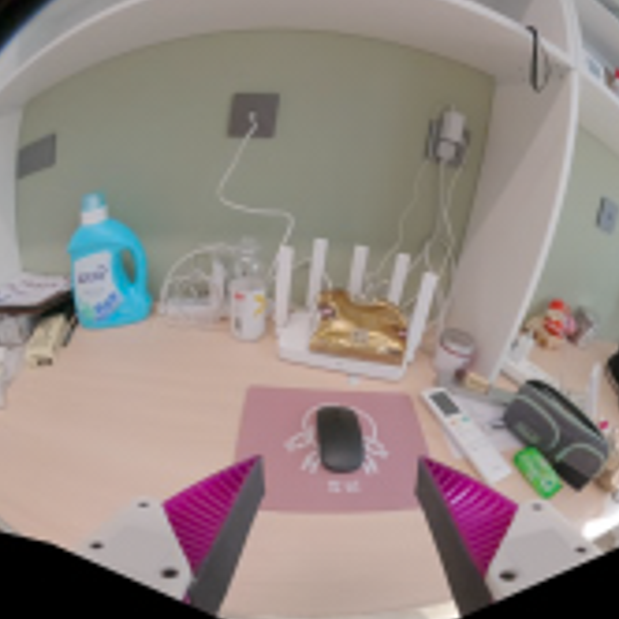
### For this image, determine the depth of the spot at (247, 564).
252 mm

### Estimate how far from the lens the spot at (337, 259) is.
674 mm

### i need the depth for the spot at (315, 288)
625 mm

